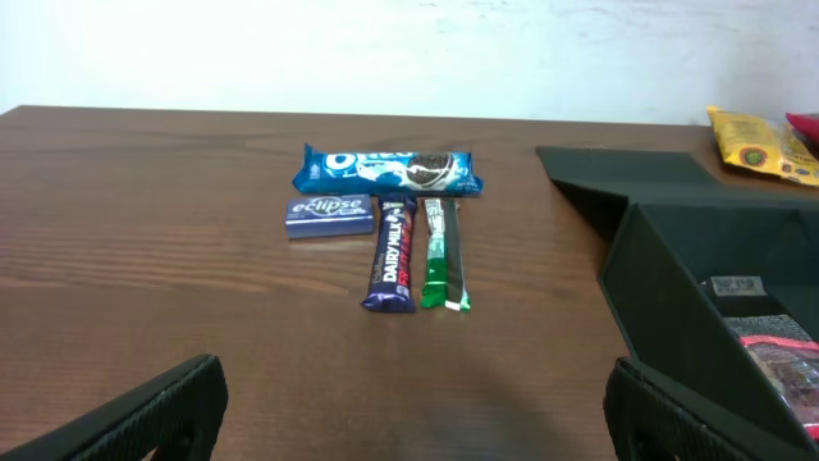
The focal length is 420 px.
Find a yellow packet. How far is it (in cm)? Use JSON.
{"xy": [760, 146], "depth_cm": 49.1}
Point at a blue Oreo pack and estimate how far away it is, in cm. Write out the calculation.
Location: (413, 173)
Edge pixels: (303, 169), (478, 177)
Apparent size = √((478 - 303)² + (177 - 169)²) = 175 px
Physical size ≈ 17.6 cm
Depth = focal length × physical size / apparent size = 420 × 17.6 / 175 = 42.2 cm
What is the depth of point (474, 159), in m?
0.514
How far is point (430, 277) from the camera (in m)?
0.323
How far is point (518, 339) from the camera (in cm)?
30.0
